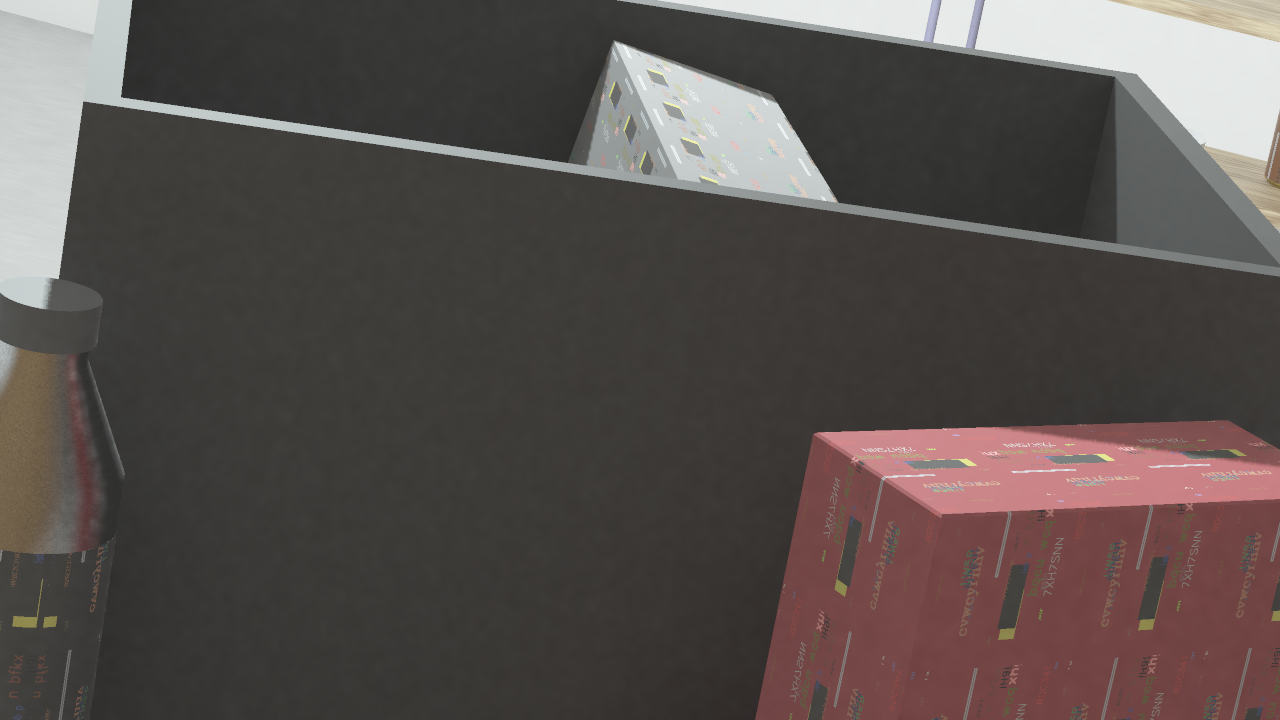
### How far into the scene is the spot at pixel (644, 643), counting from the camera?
118.1 cm

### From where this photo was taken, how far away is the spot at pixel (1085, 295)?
115.9 cm

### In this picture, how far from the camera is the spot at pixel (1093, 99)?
140.1 cm

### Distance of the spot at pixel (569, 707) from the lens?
118.5 cm

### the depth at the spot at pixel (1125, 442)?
111.3 cm

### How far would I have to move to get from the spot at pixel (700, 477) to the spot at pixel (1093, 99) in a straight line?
30.8 cm

